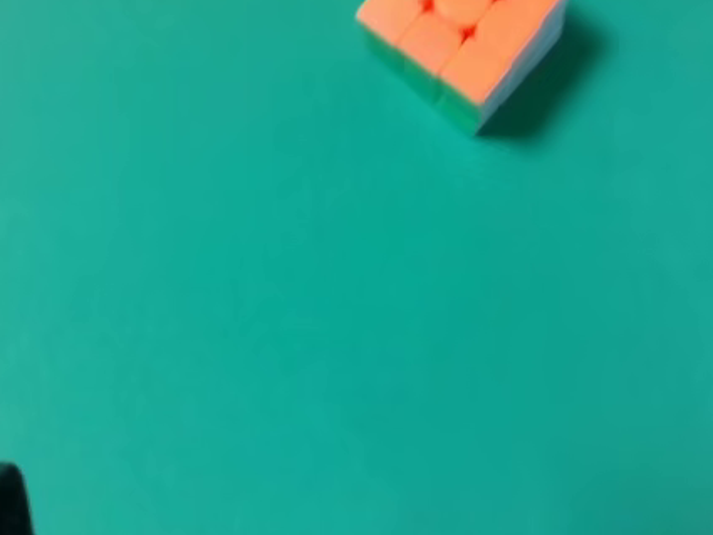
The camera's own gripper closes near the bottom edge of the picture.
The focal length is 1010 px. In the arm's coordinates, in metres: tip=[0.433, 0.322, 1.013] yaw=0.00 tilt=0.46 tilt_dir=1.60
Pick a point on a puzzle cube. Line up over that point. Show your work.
Puzzle cube: at (465, 10)
Going straight down, the gripper lands at: (431, 390)
Offset right in the picture: about 0.013 m
Offset up in the picture: about 0.139 m
Picture right, in the arm's axes = (cos(yaw), sin(yaw)) = (cos(0.00), sin(0.00)) = (1.000, 0.000)
Picture up, in the arm's axes = (-sin(yaw), cos(yaw)) = (0.000, 1.000)
Move = offset right * picture right + offset up * picture up = 0.013 * (1.000, 0.000) + 0.139 * (0.000, 1.000) = (0.013, 0.139) m
Goal = tip + move = (0.433, 0.322) + (0.013, 0.139) = (0.446, 0.461) m
Length of the move = sqrt(0.013^2 + 0.139^2) = 0.140 m
Lined up to begin with (within 0.02 m)? 0.140 >= 0.02, so no
